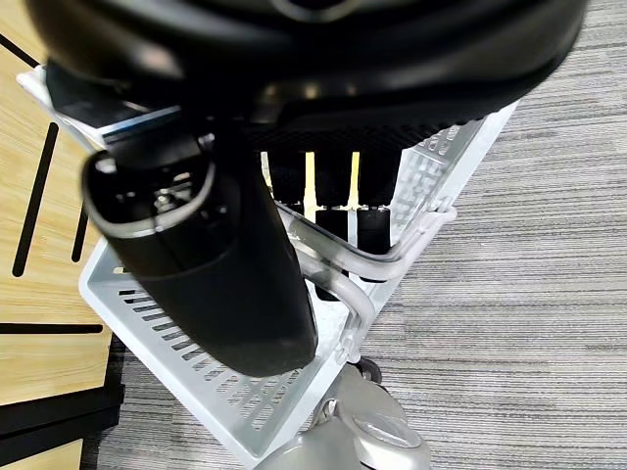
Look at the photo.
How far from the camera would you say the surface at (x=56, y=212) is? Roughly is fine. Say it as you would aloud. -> five hundred forty-five millimetres
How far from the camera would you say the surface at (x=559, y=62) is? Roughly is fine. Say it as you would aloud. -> sixty-two millimetres
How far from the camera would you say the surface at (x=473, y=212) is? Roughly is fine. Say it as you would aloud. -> six hundred nineteen millimetres
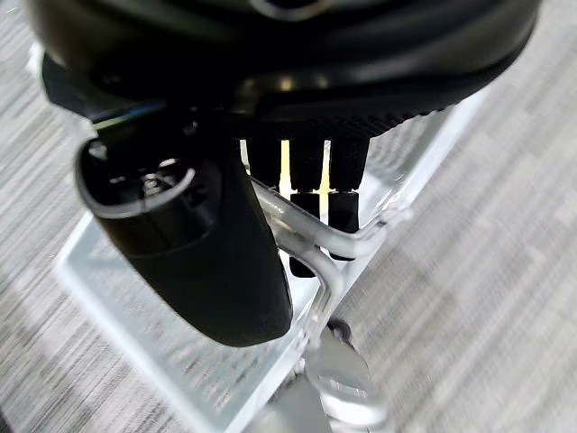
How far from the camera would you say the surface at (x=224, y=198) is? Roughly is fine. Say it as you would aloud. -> sixty-nine millimetres
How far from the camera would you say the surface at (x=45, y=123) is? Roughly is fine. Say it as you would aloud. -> nine hundred forty-five millimetres
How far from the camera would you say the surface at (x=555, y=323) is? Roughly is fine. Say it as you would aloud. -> five hundred twenty-three millimetres
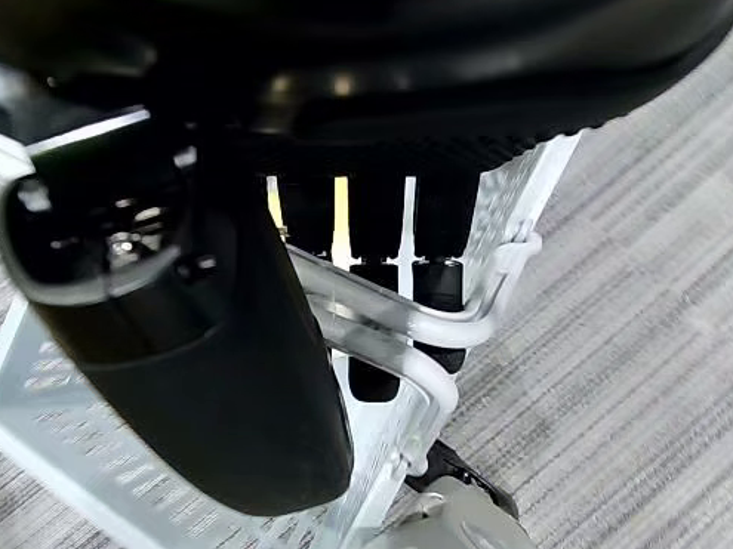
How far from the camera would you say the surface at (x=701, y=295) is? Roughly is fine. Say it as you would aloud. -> six hundred thirty-six millimetres
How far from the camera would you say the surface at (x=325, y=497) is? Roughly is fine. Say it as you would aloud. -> one hundred ten millimetres
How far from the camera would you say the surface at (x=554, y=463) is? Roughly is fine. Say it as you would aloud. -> five hundred sixty-eight millimetres
